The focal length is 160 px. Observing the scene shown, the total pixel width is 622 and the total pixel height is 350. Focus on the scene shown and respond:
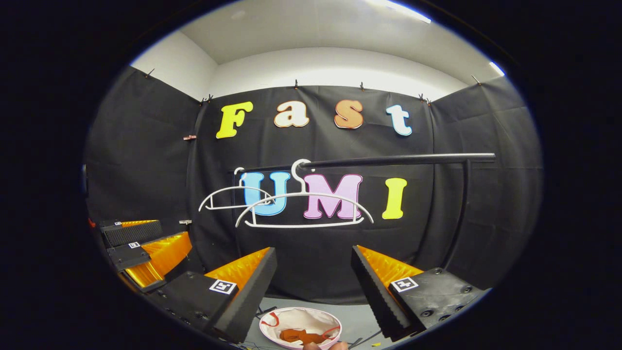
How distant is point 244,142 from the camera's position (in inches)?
38.47

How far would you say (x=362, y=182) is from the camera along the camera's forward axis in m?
0.937

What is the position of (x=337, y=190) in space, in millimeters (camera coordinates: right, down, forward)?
(156, 83, 932)

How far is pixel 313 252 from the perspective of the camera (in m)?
0.917

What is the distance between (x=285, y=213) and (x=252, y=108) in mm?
891

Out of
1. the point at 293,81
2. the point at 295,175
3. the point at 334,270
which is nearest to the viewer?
the point at 295,175

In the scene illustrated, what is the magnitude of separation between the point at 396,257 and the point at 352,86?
5.258 feet

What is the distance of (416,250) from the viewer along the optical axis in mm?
890

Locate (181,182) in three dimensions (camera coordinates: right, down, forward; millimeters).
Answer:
(-980, 28, 855)

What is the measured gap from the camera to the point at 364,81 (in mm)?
1109

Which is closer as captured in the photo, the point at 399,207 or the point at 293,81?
the point at 399,207

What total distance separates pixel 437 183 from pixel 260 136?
1.342m

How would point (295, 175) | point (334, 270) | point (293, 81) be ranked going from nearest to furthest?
point (295, 175), point (334, 270), point (293, 81)

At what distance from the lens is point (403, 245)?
2.949 feet

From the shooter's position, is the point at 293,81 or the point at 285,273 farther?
the point at 293,81

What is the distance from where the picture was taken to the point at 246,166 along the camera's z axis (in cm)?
95.8

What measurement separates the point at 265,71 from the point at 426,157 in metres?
1.666

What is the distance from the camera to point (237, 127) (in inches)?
38.75

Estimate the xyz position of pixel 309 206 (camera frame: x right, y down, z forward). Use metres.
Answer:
(-0.015, 0.194, 0.933)

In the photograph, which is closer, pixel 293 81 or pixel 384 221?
pixel 384 221

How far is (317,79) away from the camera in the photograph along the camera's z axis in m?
1.126

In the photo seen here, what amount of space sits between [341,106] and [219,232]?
134.8 cm

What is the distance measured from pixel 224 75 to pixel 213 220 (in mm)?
1735
